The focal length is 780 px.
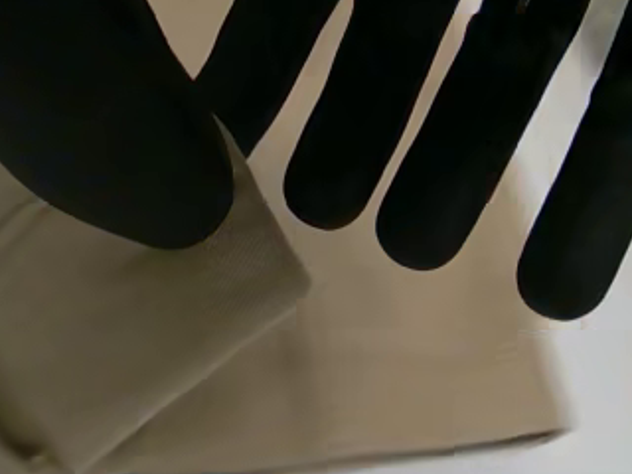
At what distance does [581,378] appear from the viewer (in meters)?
0.427

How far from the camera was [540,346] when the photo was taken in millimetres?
399

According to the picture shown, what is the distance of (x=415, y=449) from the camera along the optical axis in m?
0.305

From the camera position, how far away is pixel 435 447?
31.2 centimetres

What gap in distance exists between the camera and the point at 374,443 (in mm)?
290

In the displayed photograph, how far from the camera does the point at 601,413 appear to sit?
16.71 inches

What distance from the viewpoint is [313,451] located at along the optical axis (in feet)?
0.875

